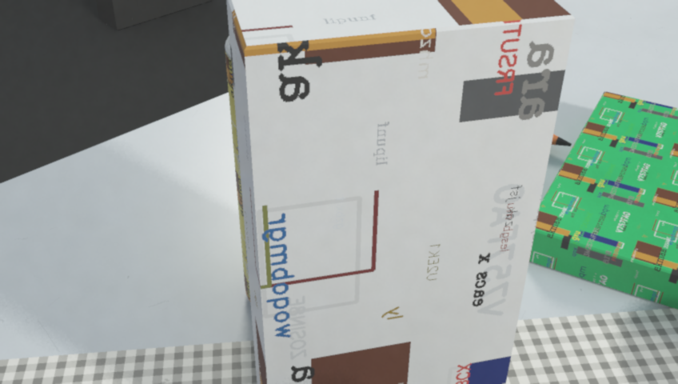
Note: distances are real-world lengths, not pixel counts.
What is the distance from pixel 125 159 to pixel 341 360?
253mm

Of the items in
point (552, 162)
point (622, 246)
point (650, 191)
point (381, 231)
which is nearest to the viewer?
point (381, 231)

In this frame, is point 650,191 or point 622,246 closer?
point 622,246

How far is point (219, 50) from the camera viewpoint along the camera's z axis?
6.651 ft

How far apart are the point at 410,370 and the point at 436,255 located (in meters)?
0.053

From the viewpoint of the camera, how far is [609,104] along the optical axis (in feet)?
1.622

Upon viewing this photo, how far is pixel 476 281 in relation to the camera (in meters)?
0.269

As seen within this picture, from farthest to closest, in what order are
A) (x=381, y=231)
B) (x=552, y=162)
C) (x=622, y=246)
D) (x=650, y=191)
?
1. (x=552, y=162)
2. (x=650, y=191)
3. (x=622, y=246)
4. (x=381, y=231)

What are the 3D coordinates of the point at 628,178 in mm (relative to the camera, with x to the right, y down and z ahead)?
(156, -7, 428)

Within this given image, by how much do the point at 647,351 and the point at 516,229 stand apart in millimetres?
136

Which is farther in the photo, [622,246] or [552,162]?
[552,162]

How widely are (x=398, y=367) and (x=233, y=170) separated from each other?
0.217 meters

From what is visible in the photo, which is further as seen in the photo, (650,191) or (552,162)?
(552,162)

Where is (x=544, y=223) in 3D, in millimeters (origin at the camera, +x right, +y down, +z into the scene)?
(102, 16, 395)

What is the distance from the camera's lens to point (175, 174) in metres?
0.466

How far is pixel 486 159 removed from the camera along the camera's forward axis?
0.240 m

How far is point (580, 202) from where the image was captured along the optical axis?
41.0cm

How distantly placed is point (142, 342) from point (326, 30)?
0.666ft

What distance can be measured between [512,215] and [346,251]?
0.181 ft

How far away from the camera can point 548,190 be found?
16.48 inches

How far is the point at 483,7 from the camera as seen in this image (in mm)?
223

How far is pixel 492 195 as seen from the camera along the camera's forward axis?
249 millimetres

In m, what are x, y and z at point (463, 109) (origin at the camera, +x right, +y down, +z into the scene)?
(0.036, -0.024, 0.227)
